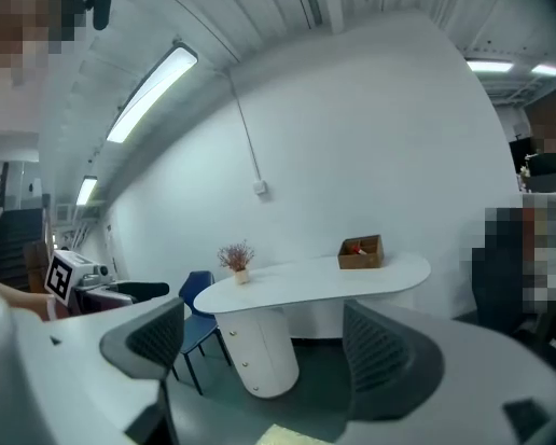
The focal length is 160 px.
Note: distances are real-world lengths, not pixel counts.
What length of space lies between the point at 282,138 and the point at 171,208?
1378mm

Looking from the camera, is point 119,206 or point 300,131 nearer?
point 300,131

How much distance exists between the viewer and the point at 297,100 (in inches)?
41.37

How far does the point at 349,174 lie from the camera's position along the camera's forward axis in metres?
1.014

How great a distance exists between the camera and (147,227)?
1781 mm

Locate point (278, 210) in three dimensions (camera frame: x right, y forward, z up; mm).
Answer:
(5, 1190, 87)

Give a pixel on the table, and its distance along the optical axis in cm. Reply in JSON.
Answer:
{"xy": [311, 275], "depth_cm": 85.0}

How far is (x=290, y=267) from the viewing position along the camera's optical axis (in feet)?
3.537

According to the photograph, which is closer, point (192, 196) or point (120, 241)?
point (192, 196)

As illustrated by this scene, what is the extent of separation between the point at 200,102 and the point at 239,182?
3.390 feet

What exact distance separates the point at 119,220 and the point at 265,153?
2.995 m

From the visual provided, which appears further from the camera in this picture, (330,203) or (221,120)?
(221,120)

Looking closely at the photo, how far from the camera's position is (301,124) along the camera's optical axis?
1.069 meters

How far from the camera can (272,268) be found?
1156 mm

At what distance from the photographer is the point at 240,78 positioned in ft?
3.814

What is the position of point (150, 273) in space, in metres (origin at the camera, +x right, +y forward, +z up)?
(-1.827, 1.867, -0.757)

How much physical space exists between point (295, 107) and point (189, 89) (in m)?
1.219

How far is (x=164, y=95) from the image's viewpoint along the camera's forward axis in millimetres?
1180
